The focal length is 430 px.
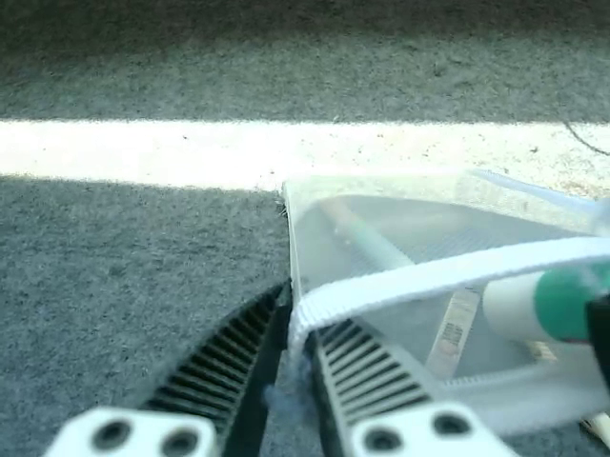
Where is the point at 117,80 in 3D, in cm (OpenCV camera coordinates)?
(-14.9, -11.9, 34.6)

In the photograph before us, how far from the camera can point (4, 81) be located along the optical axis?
1.148 ft

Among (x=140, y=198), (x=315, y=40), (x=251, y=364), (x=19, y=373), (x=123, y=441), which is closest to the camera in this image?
(x=123, y=441)

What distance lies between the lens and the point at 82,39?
366 millimetres

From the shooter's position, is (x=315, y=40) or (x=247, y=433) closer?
(x=247, y=433)

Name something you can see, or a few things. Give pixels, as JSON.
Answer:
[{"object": "slender pale rod", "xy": [368, 243]}]

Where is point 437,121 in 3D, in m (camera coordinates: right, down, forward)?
(0.100, -0.080, 0.322)

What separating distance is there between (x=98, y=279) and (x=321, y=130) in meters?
0.18

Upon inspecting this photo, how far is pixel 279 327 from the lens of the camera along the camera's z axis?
0.395 ft

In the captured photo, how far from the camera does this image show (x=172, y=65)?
1.151 feet

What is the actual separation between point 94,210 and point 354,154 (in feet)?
0.61

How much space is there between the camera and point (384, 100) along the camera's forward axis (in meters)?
0.33

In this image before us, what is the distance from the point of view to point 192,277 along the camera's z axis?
0.906 feet

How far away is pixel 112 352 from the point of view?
0.848 feet

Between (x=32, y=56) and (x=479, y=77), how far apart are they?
0.37m

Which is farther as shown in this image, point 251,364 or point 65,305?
point 65,305

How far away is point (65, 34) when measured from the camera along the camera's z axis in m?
0.37

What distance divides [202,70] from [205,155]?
0.267 ft
